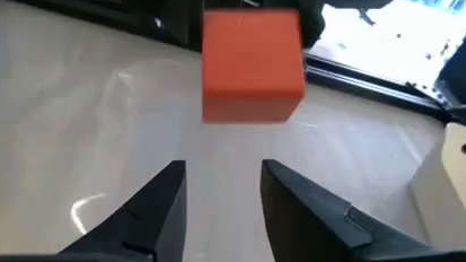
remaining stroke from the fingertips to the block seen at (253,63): 1 centimeter
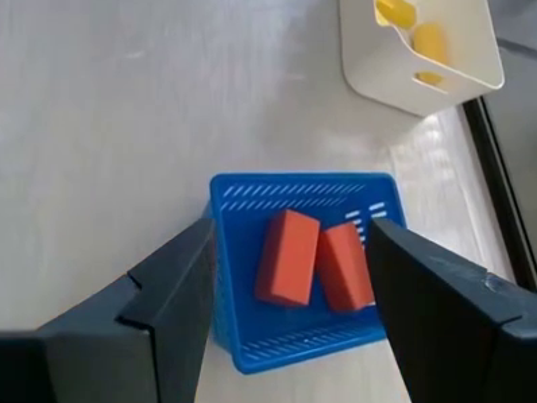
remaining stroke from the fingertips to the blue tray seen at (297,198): 20 centimeters
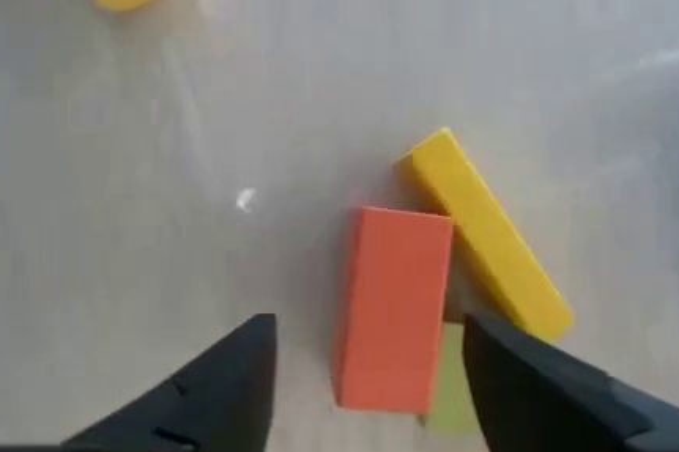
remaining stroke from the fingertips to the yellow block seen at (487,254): 5 centimeters
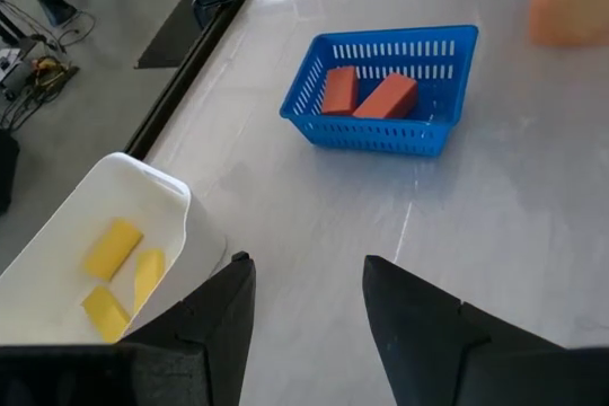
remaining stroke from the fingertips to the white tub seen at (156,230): 26 centimeters
